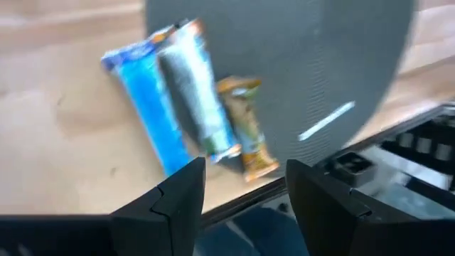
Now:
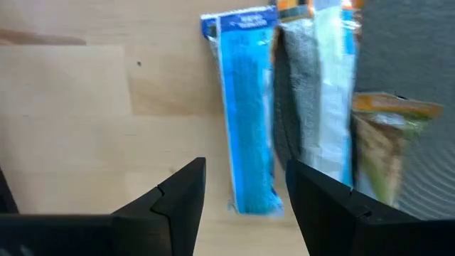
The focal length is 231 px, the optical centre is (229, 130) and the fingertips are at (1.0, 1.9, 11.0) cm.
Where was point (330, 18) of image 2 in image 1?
[188, 42]
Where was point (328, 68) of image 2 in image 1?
[196, 71]
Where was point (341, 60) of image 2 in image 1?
[201, 65]
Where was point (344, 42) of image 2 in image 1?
[200, 54]
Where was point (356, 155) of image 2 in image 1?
[230, 118]
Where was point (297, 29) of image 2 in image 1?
[170, 52]
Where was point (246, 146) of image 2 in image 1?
[162, 132]
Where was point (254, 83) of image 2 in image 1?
[153, 92]
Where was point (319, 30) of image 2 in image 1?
[184, 50]
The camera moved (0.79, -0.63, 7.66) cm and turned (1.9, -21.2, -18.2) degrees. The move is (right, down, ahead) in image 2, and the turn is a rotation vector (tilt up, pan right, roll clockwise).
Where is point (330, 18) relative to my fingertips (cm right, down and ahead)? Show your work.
Same point in image 1: (188, 42)
Lens distortion: small
Without the rotation = (188, 42) rotated by (-1.9, 21.2, 18.2) degrees = (302, 54)
Parallax in y = 54 - 18 = 36 px
Pixels from centre = 54 - 130 = -76 px
Depth = (focal length · move down - pixels from centre · move ahead) / parallax = (231 · (-0.63) - (-76) · 7.66) / 36 = (-145.53 - (-582.16)) / 36 = 436.63 / 36 = 12.1 cm
Right of the camera = (x - centre x) · depth / focal length = (330 - 229) · 12.1 / 231 = 5.3 cm
Down from the camera = (y - centre y) · depth / focal length = (18 - 130) · 12.1 / 231 = -5.9 cm
Offset = (right, down, depth) - fingertips = (5.3, -5.9, 12.1) - (1.0, 1.9, 11.0) = (4.3, -7.8, 1.1) cm
Would the fingertips close on that exact spot? no
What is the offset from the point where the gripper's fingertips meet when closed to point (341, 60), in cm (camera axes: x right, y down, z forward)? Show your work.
Same point in image 1: (201, 65)
Lens distortion: small
Without the rotation = (201, 65) rotated by (-1.9, 21.2, 18.2) degrees = (308, 79)
Parallax in x = 308 - 341 = -33 px
Pixels from centre = 308 - 229 = 79 px
Depth = (focal length · move right - pixels from centre · move ahead) / parallax = (231 · 0.79 - 79 · 7.66) / (-33) = (182.49 - 605.14) / (-33) = -422.65 / (-33) = 12.8 cm
Right of the camera = (x - centre x) · depth / focal length = (341 - 229) · 12.8 / 231 = 6.2 cm
Down from the camera = (y - centre y) · depth / focal length = (60 - 130) · 12.8 / 231 = -3.9 cm
Offset = (right, down, depth) - fingertips = (6.2, -3.9, 12.8) - (1.0, 1.9, 11.0) = (5.2, -5.8, 1.8) cm
Would the fingertips close on that exact spot? no
